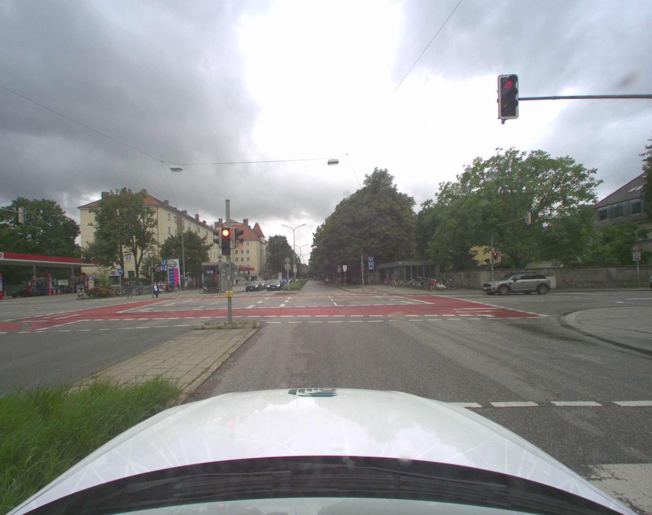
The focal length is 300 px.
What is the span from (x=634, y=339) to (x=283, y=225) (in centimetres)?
4622

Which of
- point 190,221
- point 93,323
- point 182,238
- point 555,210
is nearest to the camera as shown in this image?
point 93,323

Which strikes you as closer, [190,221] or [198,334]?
[198,334]

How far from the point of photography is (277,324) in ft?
30.9

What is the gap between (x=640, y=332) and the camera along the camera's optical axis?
24.9ft

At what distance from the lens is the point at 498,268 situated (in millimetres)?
27387

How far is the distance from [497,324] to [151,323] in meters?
12.1

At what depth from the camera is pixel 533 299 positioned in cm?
1696

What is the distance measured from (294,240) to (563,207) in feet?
114

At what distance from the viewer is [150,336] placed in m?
7.95

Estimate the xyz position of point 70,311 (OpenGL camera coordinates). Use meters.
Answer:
(-15.32, -3.17, -16.67)

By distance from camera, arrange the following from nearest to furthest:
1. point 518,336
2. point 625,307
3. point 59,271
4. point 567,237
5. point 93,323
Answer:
point 518,336, point 93,323, point 625,307, point 567,237, point 59,271

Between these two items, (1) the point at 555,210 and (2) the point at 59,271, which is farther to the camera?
(2) the point at 59,271

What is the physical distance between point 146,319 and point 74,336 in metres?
3.60

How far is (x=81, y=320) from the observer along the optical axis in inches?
487

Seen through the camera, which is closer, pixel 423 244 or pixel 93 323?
pixel 93 323

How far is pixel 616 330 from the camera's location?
783 centimetres

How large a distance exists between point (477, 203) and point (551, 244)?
8.23m

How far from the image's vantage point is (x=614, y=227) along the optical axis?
129 ft

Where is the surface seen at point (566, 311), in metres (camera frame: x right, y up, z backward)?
(9.25, -2.11, -11.93)

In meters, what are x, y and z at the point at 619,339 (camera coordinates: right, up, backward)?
(6.57, -1.84, -6.98)

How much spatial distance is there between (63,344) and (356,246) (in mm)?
41163

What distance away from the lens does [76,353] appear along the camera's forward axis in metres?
6.17
